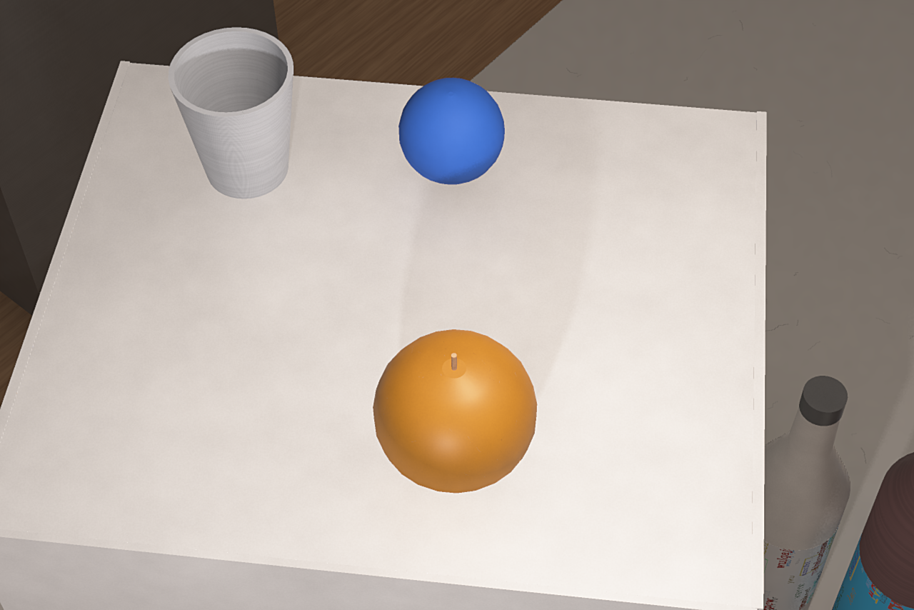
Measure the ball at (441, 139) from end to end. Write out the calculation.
True span ≈ 5.6 cm
Edges: (414, 168), (488, 93)
Span in pixels = √((488 - 414)² + (168 - 93)²) = 105 px
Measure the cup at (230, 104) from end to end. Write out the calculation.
True span ≈ 9.1 cm
Edges: (230, 28), (230, 196)
Span in pixels = 196 - 28 = 168 px
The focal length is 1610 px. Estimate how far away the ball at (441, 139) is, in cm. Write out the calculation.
Distance from the camera = focal length · true span / span in pixels = 1610 · 5.6 / 105 = 85.9 cm
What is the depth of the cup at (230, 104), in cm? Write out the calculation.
Distance from the camera = focal length · true span / span in pixels = 1610 · 9.1 / 168 = 87.2 cm
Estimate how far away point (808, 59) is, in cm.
170.4
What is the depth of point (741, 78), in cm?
168.9
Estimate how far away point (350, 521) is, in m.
0.762
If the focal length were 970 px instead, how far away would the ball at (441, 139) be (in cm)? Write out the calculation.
Distance from the camera = focal length · true span / span in pixels = 970 · 5.6 / 105 = 51.7 cm
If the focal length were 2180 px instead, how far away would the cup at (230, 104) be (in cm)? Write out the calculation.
Distance from the camera = focal length · true span / span in pixels = 2180 · 9.1 / 168 = 118.1 cm
